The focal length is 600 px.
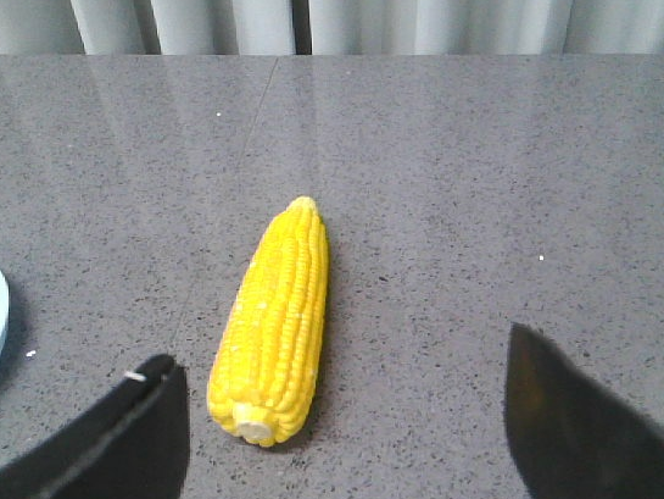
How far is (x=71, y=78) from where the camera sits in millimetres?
634

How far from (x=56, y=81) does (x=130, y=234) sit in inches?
11.63

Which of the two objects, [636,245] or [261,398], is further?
[636,245]

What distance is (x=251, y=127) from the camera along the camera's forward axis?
54.5 centimetres

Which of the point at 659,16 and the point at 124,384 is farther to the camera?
the point at 659,16

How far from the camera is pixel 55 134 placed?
1.784 ft

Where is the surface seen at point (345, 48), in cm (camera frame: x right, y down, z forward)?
(1.5, -22.8, 67.3)

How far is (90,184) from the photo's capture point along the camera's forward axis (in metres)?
0.482

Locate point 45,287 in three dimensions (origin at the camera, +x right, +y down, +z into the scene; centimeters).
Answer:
(-18.5, 2.4, 39.3)

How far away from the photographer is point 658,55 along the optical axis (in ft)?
2.085

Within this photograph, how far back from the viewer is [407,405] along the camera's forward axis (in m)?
0.316

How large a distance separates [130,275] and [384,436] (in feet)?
0.657

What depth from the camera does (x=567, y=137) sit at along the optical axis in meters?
0.514

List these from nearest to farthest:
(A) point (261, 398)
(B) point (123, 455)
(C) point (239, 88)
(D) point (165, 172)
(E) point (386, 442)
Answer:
(B) point (123, 455), (A) point (261, 398), (E) point (386, 442), (D) point (165, 172), (C) point (239, 88)

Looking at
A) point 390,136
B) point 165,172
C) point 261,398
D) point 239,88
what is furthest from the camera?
point 239,88

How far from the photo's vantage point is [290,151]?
0.512 meters

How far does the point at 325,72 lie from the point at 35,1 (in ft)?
1.106

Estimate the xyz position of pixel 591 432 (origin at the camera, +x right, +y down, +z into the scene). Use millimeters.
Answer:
(35, 25, 83)

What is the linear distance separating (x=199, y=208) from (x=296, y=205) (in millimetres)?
95

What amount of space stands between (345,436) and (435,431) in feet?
0.148

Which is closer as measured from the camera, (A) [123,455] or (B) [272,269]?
(A) [123,455]

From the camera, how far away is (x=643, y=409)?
1.014 ft

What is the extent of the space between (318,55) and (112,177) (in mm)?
294
